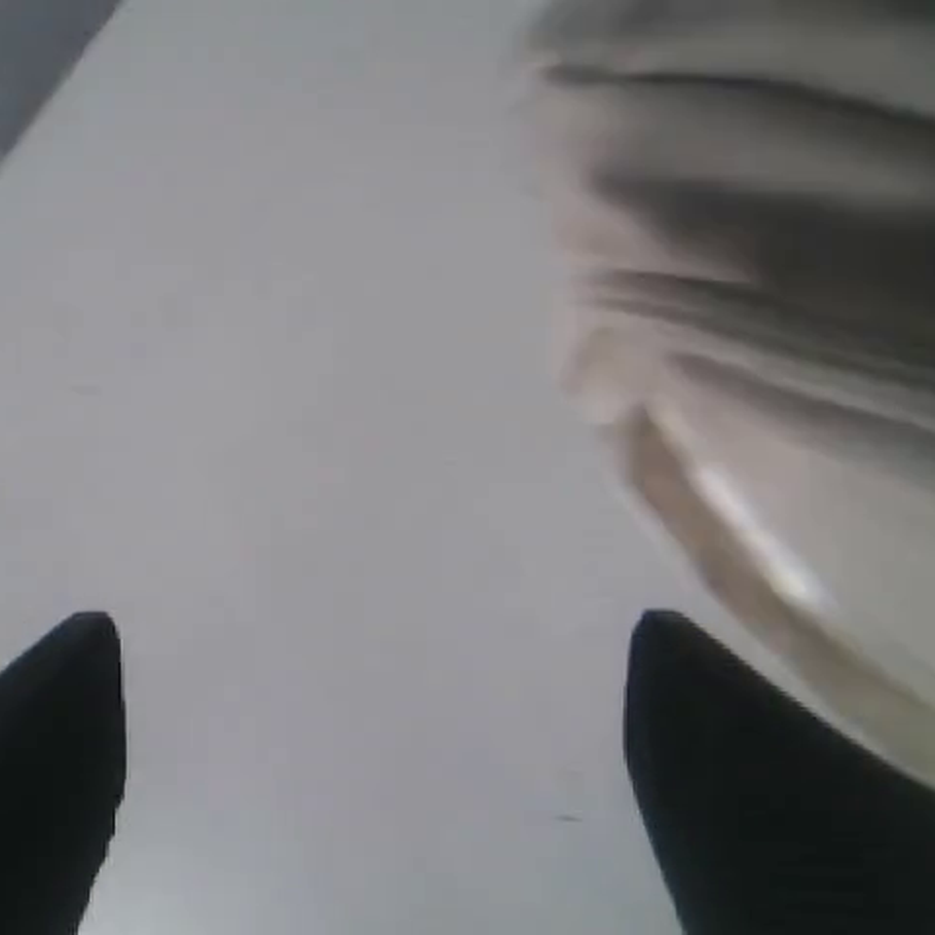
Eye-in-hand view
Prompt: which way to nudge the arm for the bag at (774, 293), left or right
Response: Right, no doubt.

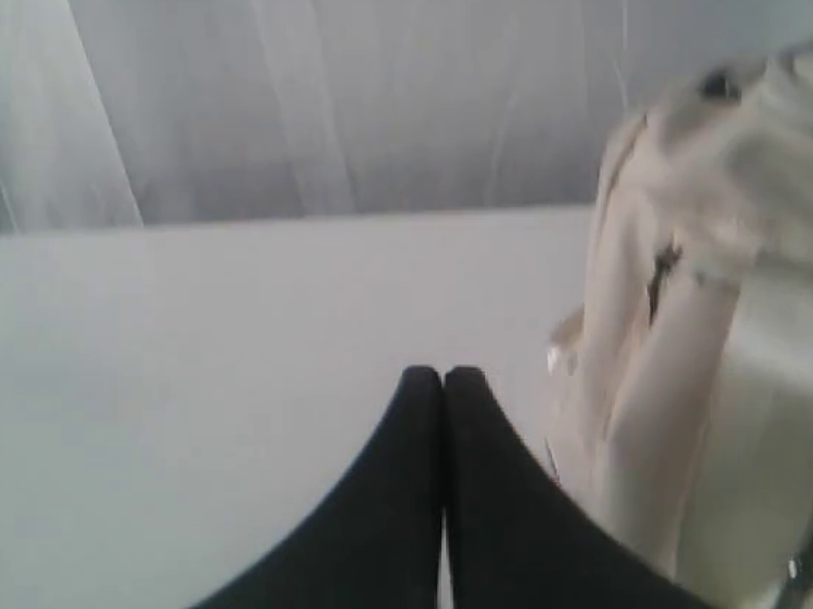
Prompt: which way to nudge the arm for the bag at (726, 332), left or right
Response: Right, no doubt.

